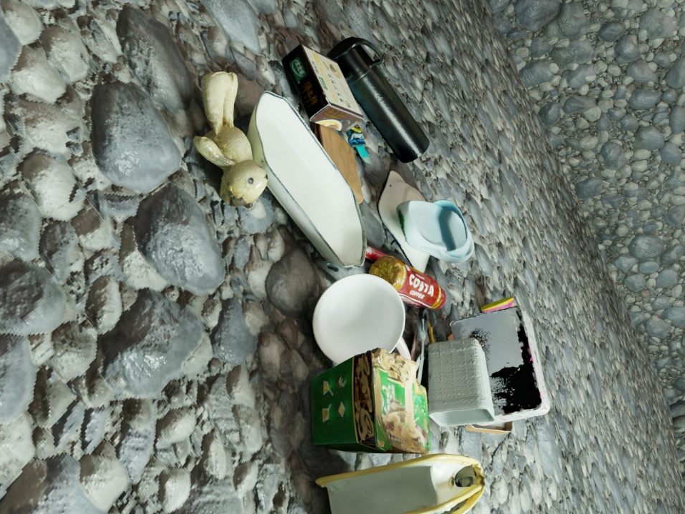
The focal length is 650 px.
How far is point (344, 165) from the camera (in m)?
1.002
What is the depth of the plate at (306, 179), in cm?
87.1
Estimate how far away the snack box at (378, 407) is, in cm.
76.1
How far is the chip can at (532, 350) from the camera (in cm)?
135.5
